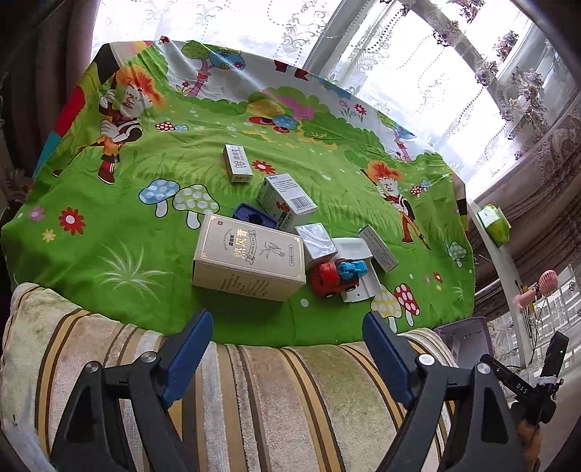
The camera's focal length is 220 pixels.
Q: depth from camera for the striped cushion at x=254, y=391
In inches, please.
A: 4.6 in or so.
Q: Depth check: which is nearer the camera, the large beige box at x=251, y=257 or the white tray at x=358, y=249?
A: Looks like the large beige box.
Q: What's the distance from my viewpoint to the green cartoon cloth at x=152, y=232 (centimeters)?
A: I'd estimate 20.5 cm.
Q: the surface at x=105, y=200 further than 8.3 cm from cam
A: yes
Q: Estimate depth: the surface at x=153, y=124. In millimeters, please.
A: 293 mm, roughly.
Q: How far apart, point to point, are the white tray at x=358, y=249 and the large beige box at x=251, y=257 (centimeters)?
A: ~16.1 cm
